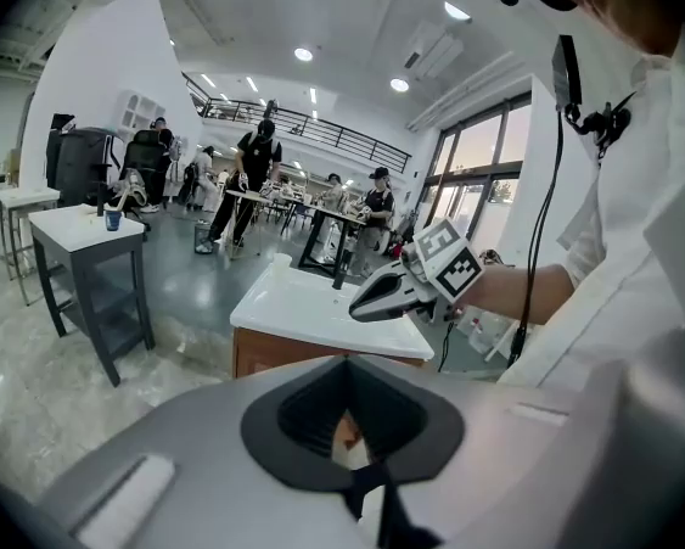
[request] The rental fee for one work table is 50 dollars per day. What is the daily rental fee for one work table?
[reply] 50 dollars
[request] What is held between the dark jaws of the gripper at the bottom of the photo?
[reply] Nothing is clearly held between the jaws, which appear open with a gap between them.
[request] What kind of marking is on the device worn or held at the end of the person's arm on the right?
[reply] It has black and white square patterns that look like fiducial markers.
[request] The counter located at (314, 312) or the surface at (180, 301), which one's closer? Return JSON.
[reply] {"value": "counter located at (314, 312)"}
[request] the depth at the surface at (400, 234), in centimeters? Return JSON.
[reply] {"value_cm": 461}
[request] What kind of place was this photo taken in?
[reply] It was taken in a large, bright indoor workspace with white walls, several tables and people working.
